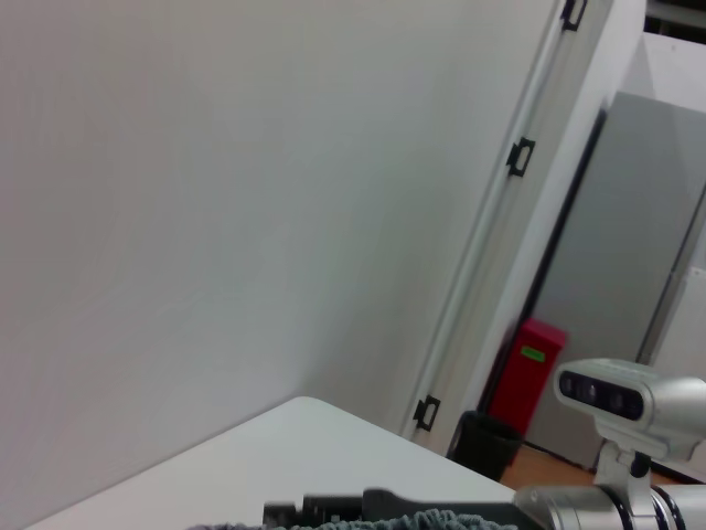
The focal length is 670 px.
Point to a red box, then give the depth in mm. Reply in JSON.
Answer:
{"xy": [530, 366], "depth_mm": 2693}

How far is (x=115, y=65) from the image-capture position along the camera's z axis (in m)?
0.373

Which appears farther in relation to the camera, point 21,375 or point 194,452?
point 194,452

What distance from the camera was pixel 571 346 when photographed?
280.8 cm

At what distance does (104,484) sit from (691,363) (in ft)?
9.276

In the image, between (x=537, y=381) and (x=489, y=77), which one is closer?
(x=489, y=77)

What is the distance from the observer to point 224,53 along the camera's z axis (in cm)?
45.2

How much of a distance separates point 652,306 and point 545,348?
483 millimetres

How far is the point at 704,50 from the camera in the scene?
2732mm

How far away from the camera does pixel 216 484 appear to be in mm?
583

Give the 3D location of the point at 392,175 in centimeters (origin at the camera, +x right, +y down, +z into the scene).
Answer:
(5.6, -11.3, 81.3)

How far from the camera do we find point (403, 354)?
1.182 m

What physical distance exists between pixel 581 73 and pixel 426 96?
4.679ft

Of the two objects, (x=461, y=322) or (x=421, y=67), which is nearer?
(x=421, y=67)

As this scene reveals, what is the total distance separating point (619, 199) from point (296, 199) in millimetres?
2405

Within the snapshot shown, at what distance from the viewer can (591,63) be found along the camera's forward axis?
2060 mm

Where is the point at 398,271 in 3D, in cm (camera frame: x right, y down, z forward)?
(7.7, 0.4, 97.9)

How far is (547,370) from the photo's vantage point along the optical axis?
2.676 meters
